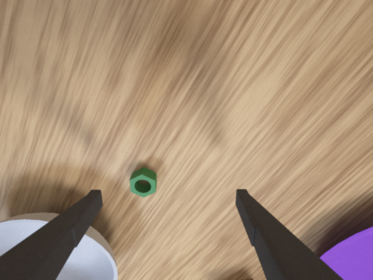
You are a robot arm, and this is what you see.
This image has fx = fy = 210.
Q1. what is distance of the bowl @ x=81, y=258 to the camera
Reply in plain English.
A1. From the lens, the bowl @ x=81, y=258 is about 8.2 inches away.

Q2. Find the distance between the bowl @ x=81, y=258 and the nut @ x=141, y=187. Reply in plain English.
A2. distance from the bowl @ x=81, y=258 to the nut @ x=141, y=187 is roughly 4.3 inches

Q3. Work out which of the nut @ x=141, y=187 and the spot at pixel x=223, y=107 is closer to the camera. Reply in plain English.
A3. Between the spot at pixel x=223, y=107 and the nut @ x=141, y=187, the nearer to the camera turns out to be the spot at pixel x=223, y=107.

